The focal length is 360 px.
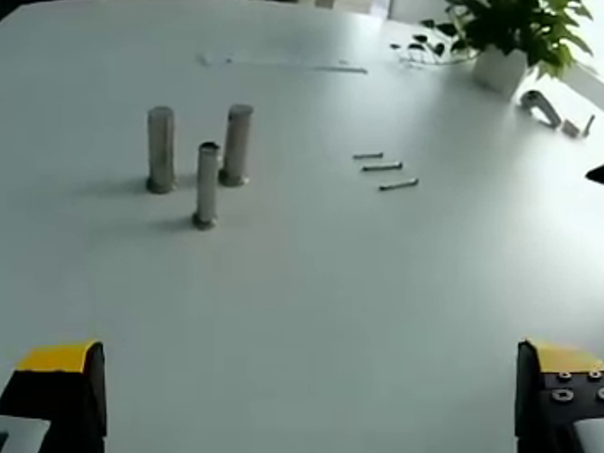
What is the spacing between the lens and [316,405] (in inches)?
7.00

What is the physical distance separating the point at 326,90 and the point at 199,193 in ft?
1.064

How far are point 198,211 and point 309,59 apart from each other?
0.443 meters

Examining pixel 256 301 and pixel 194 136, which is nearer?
pixel 256 301

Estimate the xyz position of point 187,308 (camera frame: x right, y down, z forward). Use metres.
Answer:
(-0.067, 0.049, 0.204)

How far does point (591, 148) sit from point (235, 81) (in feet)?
2.821

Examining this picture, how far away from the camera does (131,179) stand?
26.9 cm

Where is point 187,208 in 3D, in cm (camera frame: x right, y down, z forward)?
(-8.5, -1.2, 26.2)

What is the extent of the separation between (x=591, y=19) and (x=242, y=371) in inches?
36.57

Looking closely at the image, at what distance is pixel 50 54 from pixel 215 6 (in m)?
0.510

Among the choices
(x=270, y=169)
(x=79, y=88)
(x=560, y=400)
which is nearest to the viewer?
(x=560, y=400)

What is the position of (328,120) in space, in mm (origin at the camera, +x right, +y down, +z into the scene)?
(32, -125, 417)

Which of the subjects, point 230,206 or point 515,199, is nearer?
point 230,206

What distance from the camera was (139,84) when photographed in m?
0.389

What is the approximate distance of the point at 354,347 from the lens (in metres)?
0.209

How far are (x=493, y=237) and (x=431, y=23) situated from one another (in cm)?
69.4

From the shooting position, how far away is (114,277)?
20.3 cm

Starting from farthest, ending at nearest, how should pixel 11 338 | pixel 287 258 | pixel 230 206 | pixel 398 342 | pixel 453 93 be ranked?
pixel 453 93
pixel 230 206
pixel 287 258
pixel 398 342
pixel 11 338

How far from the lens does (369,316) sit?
0.228m

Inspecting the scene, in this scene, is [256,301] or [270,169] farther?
[270,169]

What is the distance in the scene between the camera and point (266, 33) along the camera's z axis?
2.164 feet

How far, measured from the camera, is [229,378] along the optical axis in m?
0.179

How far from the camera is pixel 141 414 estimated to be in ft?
0.496
